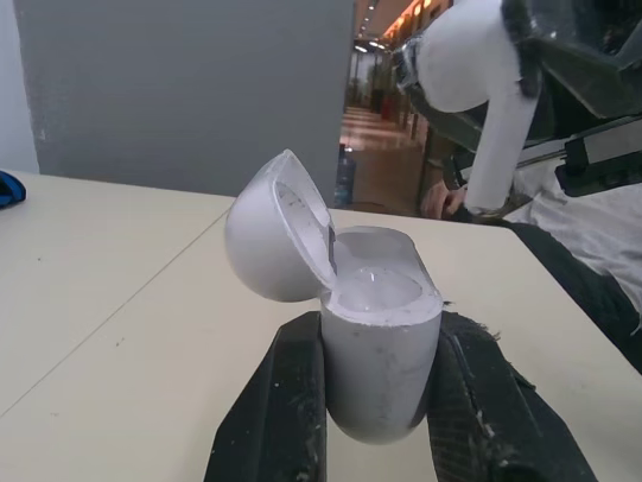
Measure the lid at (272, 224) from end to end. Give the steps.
Real size ~ 2.2 cm
Edge pixels: (251, 181), (310, 298)
Apparent size = sqrt((310 - 251)**2 + (298 - 181)**2) = 131 px
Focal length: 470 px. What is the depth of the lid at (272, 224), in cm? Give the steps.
Depth = focal length * real size / apparent size = 470 * 2.2 / 131 = 7.9 cm
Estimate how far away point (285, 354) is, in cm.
7.4
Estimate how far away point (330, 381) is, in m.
0.08
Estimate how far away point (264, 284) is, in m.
0.08
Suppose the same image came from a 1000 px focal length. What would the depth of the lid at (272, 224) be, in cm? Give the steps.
Depth = focal length * real size / apparent size = 1000 * 2.2 / 131 = 16.8 cm
